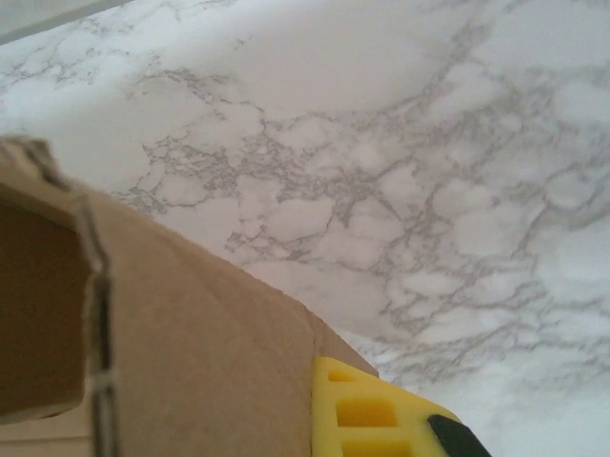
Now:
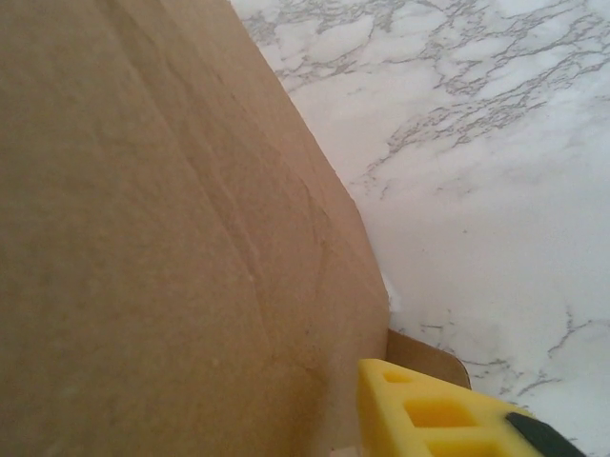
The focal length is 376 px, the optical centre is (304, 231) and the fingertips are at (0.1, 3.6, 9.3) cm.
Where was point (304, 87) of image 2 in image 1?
[258, 263]
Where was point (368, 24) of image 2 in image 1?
[328, 209]
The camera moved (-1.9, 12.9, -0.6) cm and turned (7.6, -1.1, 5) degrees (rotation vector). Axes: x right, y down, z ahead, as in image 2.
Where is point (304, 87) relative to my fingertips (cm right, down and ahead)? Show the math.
Match in image 1: (258, 263)
Lens distortion: small
Corrected for the turn = (258, 263) rotated by (-7.6, 1.1, -5) degrees = (270, 318)
Shift in y = 318 - 87 = 231 px
Pixels from centre = 318 - 231 = 87 px
Depth = (focal length × move down - pixels from centre × move ahead) / shift = (376 × 12.9 - 87 × (-0.6)) / 231 = (4850.4 - (-52.2)) / 231 = 4902.6 / 231 = 21.2 cm
Right of the camera = (x - centre x) × depth / focal length = (304 - 304) × 21.2 / 376 = 0.0 cm
Down from the camera = (y - centre y) × depth / focal length = (87 - 231) × 21.2 / 376 = -8.1 cm
From the fingertips = (right, down, depth) - fingertips = (0.0, -8.1, 21.2) - (0.1, 3.6, 9.3) = (-0.1, -11.7, 11.9) cm
Is that point where the fingertips would close? no
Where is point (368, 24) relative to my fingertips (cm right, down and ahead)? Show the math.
Match in image 1: (328, 209)
Lens distortion: small
Corrected for the turn = (328, 209) rotated by (-7.6, 1.1, -5) degrees = (335, 257)
Shift in y = 257 - 24 = 233 px
Pixels from centre = 257 - 231 = 26 px
Depth = (focal length × move down - pixels from centre × move ahead) / shift = (376 × 12.9 - 26 × (-0.6)) / 233 = (4850.4 - (-15.6)) / 233 = 4866 / 233 = 20.9 cm
Right of the camera ≈ 3.6 cm
Down from the camera ≈ -11.7 cm
From the fingertips = (right, down, depth) - fingertips = (3.6, -11.7, 20.9) - (0.1, 3.6, 9.3) = (3.5, -15.3, 11.6) cm
Is that point where the fingertips would close? no
